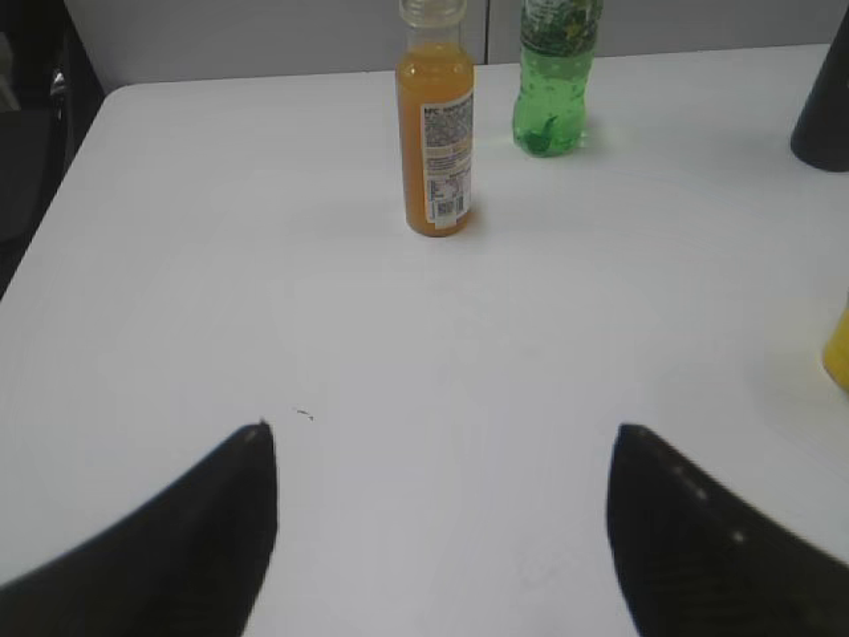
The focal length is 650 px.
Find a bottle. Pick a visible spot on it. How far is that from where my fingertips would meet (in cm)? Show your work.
Where the fingertips would meet: at (440, 475), depth ≈ 12.0 cm
Bottle: at (435, 134), depth ≈ 43.5 cm
Ahead = object depth - fingertip depth = 43.5 - 12.0 = 31.5 cm
Right of the fingertips ≈ 0.3 cm
Down from the fingertips ≈ -14.3 cm
Total distance = sqrt(ahead^2 + right^2 + down^2) = sqrt(31.5^2 + 0.3^2 + (-14.3)^2) = 34.6 cm
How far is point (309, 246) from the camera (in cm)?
50.1
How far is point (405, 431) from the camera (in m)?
0.390
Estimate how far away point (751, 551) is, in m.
0.077
